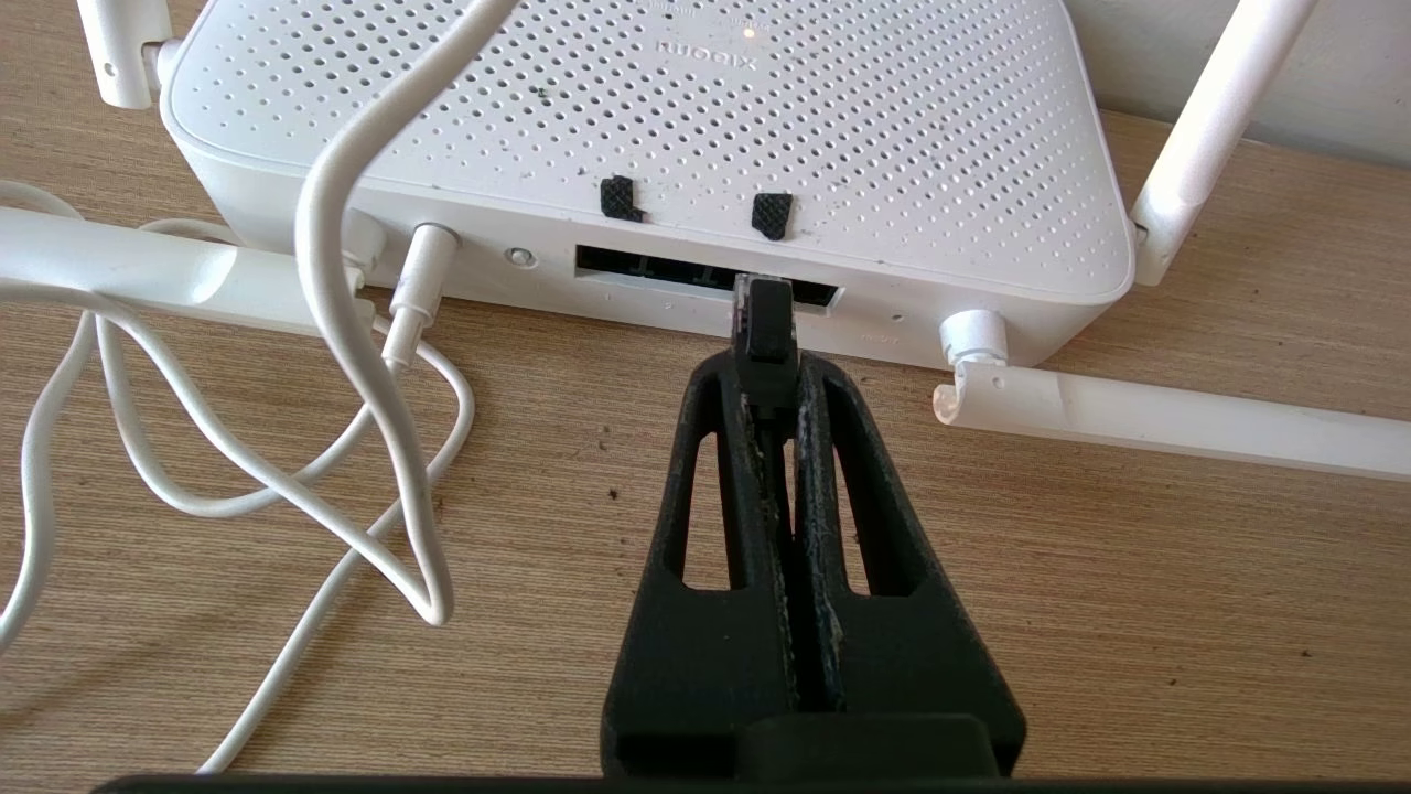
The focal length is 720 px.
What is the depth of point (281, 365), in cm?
14.8
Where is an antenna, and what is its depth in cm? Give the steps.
Location: (1203, 122)
Edge pixels: (1180, 116), (1234, 146)
Span in pixels = √((1234 − 1180)² + (146 − 116)²) = 62 px
True span ≈ 1.2 cm
Distance from the camera = focal length × true span / span in pixels = 720 × 1.2 / 62 = 13.9 cm
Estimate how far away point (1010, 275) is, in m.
0.15
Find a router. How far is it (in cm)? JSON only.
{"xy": [844, 147], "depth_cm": 15.3}
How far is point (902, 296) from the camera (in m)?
0.15
